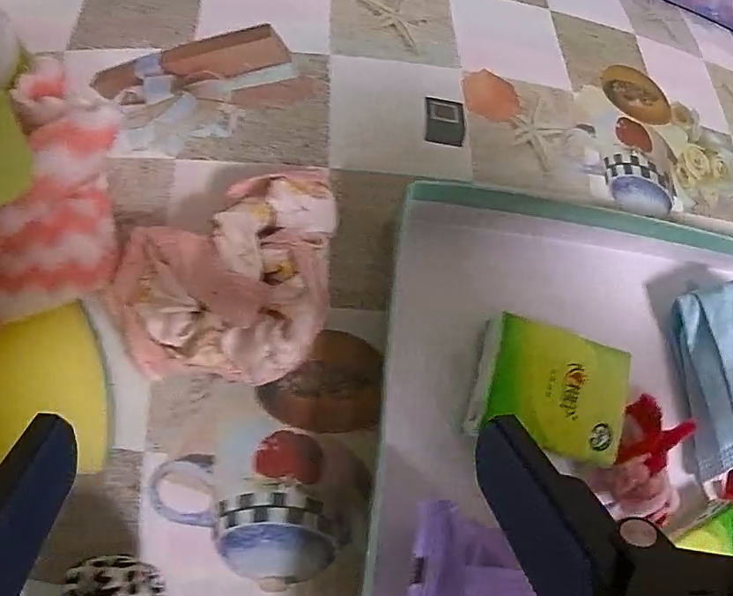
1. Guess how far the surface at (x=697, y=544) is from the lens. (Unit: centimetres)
roughly 19.3 cm
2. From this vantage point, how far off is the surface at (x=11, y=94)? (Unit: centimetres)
roughly 14.7 cm
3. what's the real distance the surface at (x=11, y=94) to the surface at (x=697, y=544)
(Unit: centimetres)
roughly 33.2 cm
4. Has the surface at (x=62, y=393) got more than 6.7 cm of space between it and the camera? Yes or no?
yes
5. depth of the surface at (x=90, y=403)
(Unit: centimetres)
roughly 16.8 cm
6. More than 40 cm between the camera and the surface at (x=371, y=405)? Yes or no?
no
